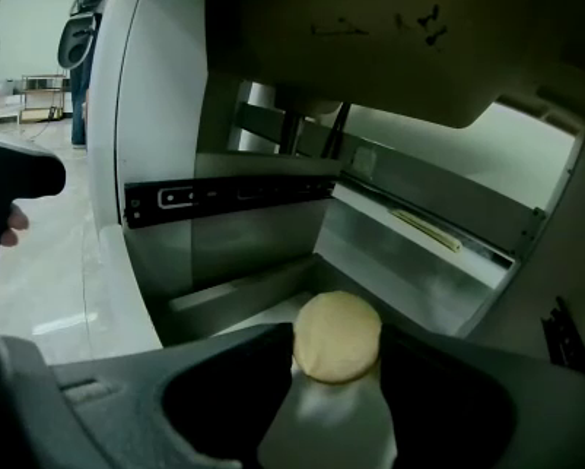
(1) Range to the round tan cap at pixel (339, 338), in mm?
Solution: 97 mm.
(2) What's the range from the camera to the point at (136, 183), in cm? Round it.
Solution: 13 cm.
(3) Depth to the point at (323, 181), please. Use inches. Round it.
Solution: 10 in.
